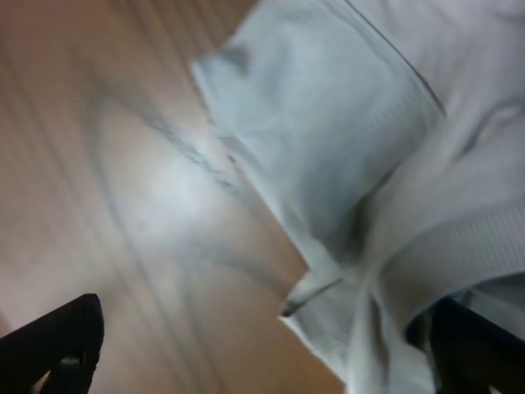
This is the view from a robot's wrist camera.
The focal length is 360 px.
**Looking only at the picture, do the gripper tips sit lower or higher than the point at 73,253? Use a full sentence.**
In the picture, the gripper tips appear lower than the point at 73,253.

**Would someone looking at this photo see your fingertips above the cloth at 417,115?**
No.

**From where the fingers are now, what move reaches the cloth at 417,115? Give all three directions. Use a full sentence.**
To touch the cloth at 417,115, the robot must shift its gripper 57mm to the right, 43mm up and 63mm forward.

